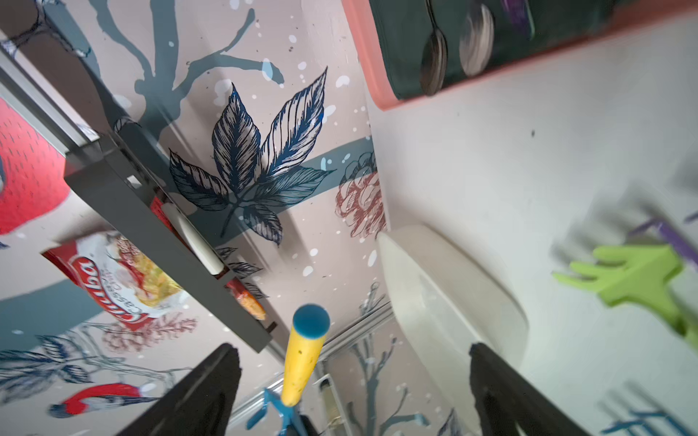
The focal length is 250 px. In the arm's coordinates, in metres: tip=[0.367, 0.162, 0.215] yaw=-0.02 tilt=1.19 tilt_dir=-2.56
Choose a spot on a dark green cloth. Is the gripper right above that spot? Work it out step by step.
Dark green cloth: pixel (565, 20)
Going straight down, the gripper lands at: (676, 168)
Gap right in the picture ≈ -0.084 m
Gap up in the picture ≈ 0.046 m
Picture right, in the arm's axes = (cos(yaw), sin(yaw)) = (cos(-0.02), sin(-0.02)) = (1.000, -0.020)
Picture up, in the arm's axes = (-sin(yaw), cos(yaw)) = (0.020, 1.000)
Move = gap right × picture right + gap up × picture up = -0.084 × (1.000, -0.020) + 0.046 × (0.020, 1.000) = (-0.083, 0.048) m
Goal = tip + move = (0.367, 0.162) + (-0.083, 0.048) = (0.284, 0.210) m
Distance to move = √((-0.083)² + 0.048²) = 0.096 m
Lined up (within 0.02 m)? 0.096 ≥ 0.02, so no
